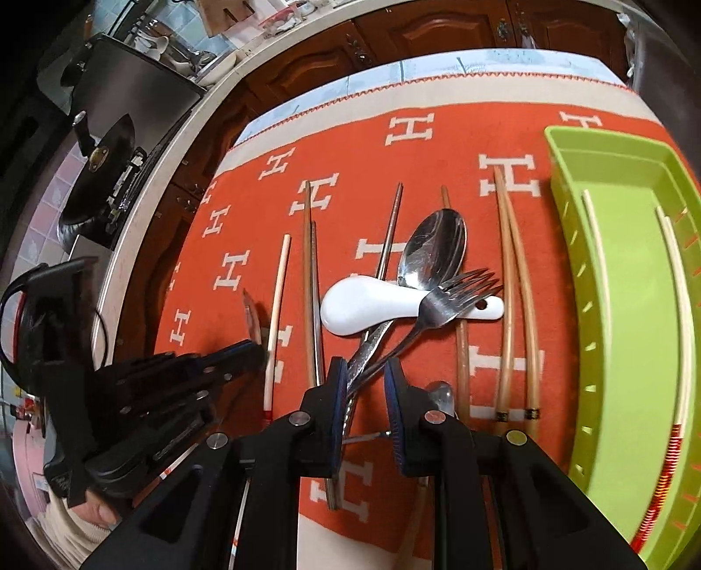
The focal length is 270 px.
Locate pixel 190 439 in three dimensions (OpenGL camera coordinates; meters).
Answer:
(-0.079, -0.064, -0.095)

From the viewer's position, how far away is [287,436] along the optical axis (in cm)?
7.0

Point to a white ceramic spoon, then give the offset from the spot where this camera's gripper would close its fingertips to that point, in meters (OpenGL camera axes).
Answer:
[363, 307], offset (0.000, 0.033, -0.030)

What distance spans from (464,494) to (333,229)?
20.0 cm

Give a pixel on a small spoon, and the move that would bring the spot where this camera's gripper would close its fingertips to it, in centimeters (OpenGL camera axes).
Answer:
[440,394], offset (4.2, -1.4, -0.6)

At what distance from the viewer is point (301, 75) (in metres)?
0.525

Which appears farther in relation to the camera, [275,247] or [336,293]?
[275,247]

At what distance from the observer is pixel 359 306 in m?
0.162

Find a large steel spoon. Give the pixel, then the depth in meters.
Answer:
(433, 250), 0.150 meters

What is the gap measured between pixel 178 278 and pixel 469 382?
0.386 meters

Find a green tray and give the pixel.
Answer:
(621,262)

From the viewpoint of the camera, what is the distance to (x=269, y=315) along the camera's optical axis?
0.217 m

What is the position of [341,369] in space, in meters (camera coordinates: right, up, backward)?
(-0.008, -0.028, -0.109)

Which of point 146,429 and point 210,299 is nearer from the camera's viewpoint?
point 146,429

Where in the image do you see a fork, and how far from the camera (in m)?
[460, 293], 0.141 m

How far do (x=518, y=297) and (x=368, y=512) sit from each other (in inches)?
6.28

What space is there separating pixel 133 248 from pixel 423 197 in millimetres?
455

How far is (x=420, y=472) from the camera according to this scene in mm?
67

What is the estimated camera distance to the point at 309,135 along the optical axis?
0.951ft

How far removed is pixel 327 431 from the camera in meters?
0.075

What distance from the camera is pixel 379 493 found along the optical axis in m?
0.134

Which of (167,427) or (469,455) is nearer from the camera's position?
(469,455)
